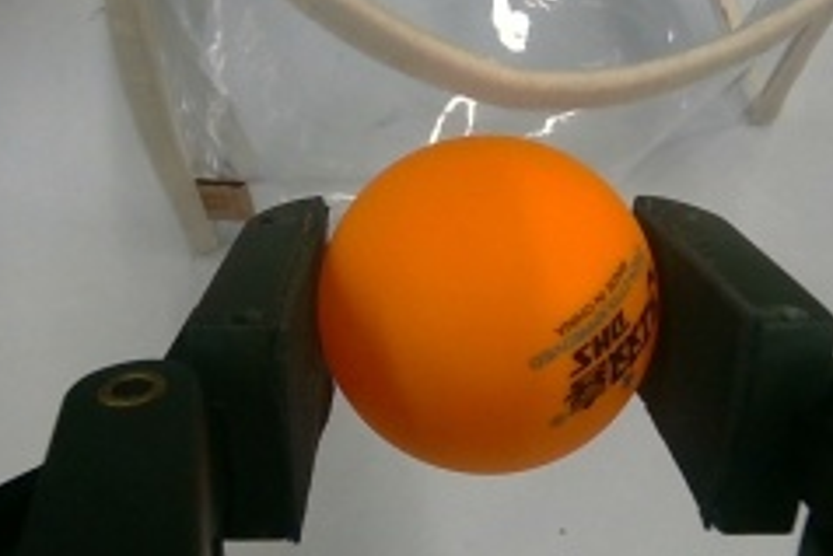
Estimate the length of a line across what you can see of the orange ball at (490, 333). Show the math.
Real span ≈ 4.2 cm
Edges: (490, 138), (490, 473)
Span in pixels = 473 − 138 = 335 px
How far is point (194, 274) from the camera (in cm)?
31.2
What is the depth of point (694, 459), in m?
0.087
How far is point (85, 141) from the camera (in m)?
0.326
